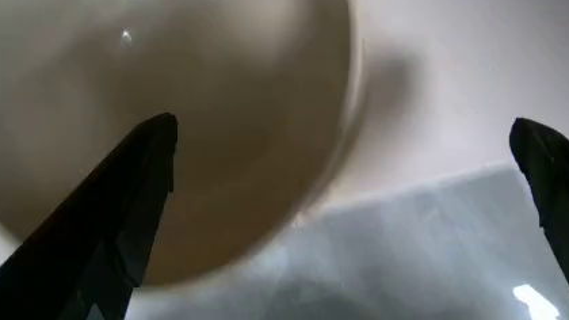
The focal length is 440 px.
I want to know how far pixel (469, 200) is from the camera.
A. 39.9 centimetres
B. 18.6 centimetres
B
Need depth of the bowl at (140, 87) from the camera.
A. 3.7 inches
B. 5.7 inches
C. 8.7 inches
C
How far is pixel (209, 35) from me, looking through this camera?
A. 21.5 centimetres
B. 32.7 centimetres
A
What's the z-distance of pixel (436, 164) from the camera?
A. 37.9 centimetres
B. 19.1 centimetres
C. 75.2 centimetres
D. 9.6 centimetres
B
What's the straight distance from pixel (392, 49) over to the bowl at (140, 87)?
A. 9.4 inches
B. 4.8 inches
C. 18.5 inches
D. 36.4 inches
B
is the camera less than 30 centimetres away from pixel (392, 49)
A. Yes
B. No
A
